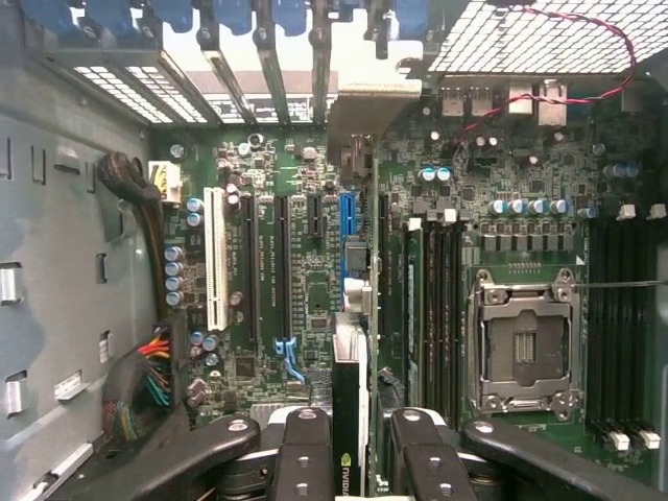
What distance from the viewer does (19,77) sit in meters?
0.14

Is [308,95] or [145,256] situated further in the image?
[145,256]

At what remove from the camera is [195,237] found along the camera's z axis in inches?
10.05

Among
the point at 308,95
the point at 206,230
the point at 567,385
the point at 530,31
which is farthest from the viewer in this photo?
the point at 567,385

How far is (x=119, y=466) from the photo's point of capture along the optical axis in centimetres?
17.0

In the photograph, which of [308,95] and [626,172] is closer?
[308,95]

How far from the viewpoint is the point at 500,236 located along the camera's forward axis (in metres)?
0.26

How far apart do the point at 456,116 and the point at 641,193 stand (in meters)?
0.14

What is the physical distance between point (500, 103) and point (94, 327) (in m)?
0.25

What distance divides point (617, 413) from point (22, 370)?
33.2cm

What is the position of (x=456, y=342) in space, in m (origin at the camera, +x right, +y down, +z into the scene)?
(0.079, 0.056, 0.264)

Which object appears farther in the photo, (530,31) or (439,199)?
(439,199)

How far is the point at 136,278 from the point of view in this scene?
0.768 ft

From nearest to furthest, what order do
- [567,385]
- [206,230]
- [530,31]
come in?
1. [530,31]
2. [206,230]
3. [567,385]

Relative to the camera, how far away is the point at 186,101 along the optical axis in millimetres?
207

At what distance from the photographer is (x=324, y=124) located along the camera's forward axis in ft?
0.83

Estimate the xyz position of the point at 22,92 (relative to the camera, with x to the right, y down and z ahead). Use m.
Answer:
(-0.111, -0.058, 0.145)

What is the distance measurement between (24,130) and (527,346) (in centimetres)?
28.7

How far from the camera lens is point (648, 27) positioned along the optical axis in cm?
17.4

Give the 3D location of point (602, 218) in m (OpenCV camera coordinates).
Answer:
(0.173, -0.024, 0.261)

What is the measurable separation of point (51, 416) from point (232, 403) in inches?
4.65

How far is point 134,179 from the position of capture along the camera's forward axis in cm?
20.8

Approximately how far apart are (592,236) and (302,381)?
210 millimetres
